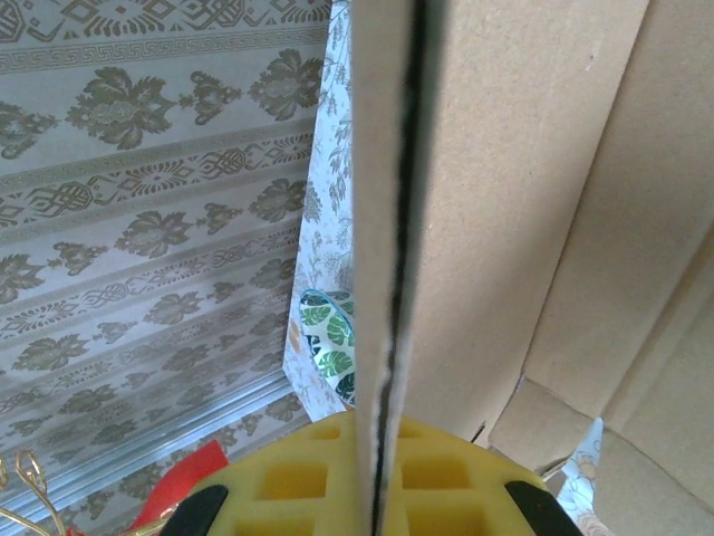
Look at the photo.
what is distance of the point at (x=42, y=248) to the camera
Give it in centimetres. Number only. 37.4
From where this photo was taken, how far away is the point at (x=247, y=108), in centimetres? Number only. 37.8
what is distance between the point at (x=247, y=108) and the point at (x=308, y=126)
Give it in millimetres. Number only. 72
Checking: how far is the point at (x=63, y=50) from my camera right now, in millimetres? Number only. 273
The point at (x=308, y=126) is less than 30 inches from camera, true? yes
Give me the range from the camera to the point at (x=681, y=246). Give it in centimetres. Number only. 18.0
